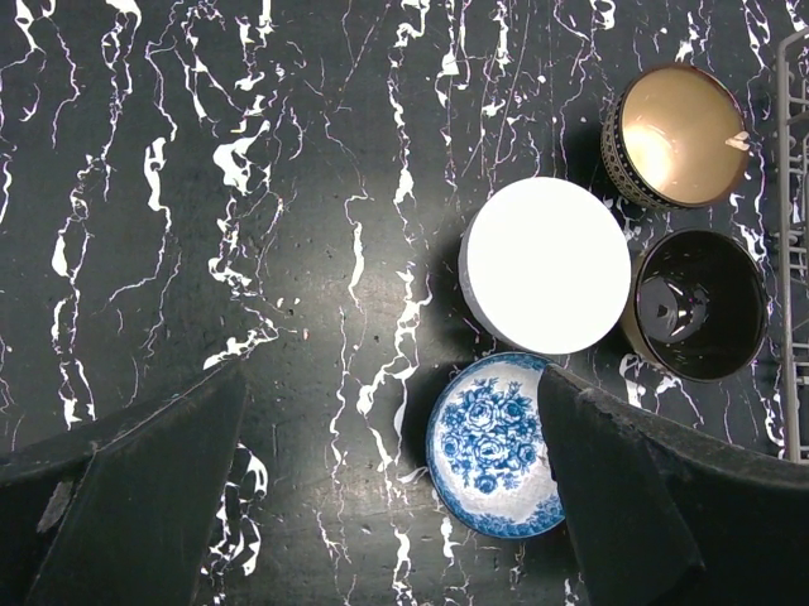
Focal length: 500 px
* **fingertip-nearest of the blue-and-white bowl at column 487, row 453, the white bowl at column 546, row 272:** white bowl
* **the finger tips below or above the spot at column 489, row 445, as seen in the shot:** above
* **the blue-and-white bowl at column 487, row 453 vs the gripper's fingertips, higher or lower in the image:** lower
